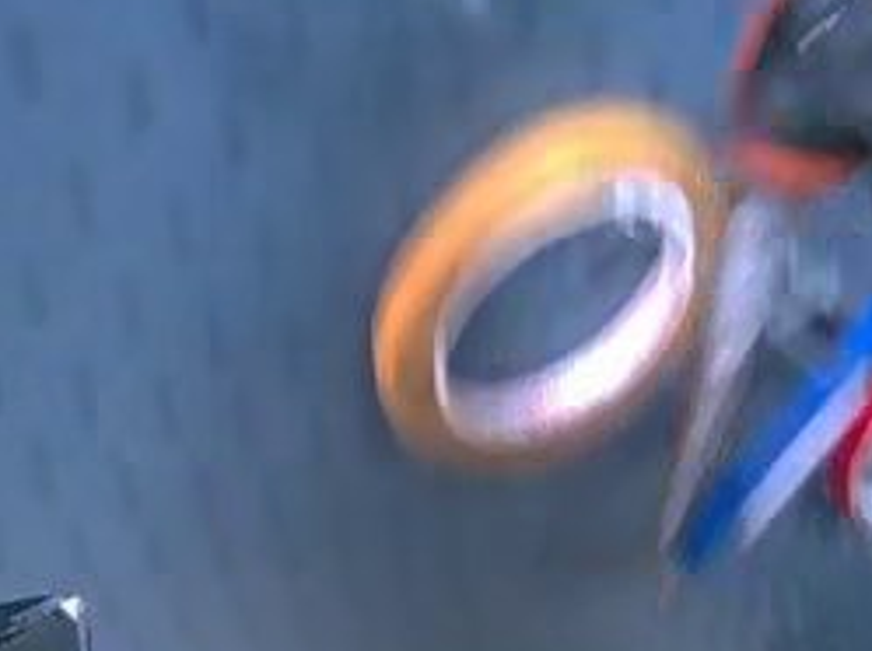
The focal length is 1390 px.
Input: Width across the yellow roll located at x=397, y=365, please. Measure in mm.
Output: approx. 116 millimetres
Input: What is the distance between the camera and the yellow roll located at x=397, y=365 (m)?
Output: approx. 0.36 metres
